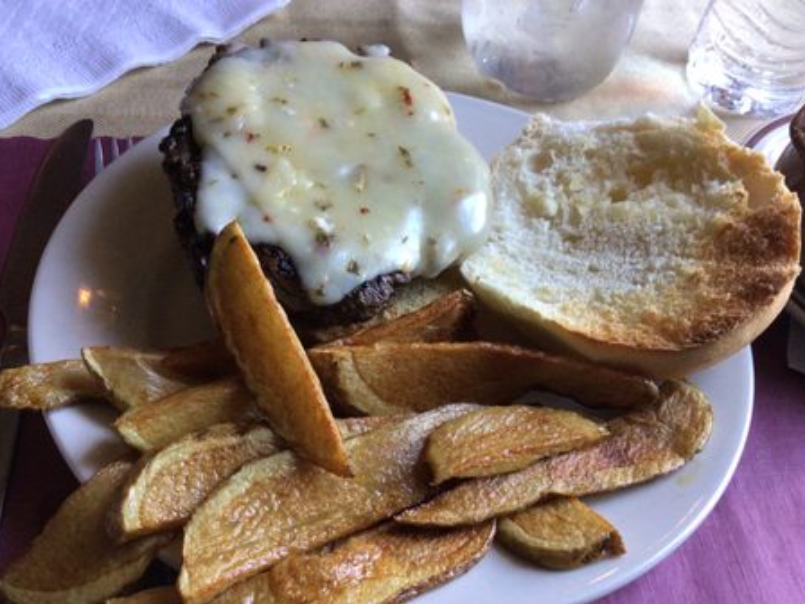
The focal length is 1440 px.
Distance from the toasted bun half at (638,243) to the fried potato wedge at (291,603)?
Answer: 8 in.
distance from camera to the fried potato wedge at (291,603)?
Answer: 17 in.
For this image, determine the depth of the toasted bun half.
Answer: 22 in.
